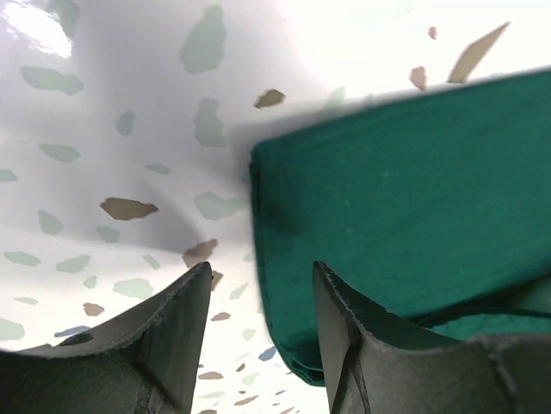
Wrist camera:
If I'm looking through this camera, how far away is the point at (x=535, y=76)? I need it in meters. Leave out the unit. 0.138
For the log: distance between the point at (x=401, y=35) and the point at (x=279, y=312)? I need it in meters. Leave out the unit. 0.156
I need to know: is the point at (x=373, y=141) nearer the camera than the point at (x=401, y=35) is? No
depth from camera for the point at (x=106, y=195)
I need it in meters. Leave out the unit. 0.121
So how far is the point at (x=263, y=395) from the point at (x=373, y=141)? I need it in meters. Leave out the unit. 0.253
How far would I have to move to get from the point at (x=106, y=195) to the point at (x=273, y=17) in a straight line? I need it in meters. Leave out the unit. 0.083
Distance of the point at (x=273, y=17) from the lens? I need it in meters. Leave out the unit. 0.097
Compute the depth of the point at (x=263, y=395) in camera coordinates. I need it in meters. Leave out the unit. 0.293
